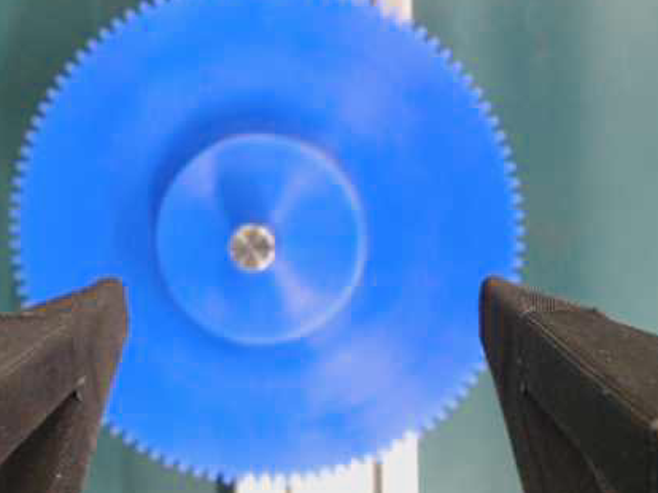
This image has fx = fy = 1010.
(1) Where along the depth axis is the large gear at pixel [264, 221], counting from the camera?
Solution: around 28.4 cm
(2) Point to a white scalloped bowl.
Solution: I'd need a view that shows the white scalloped bowl, and this one doesn't.
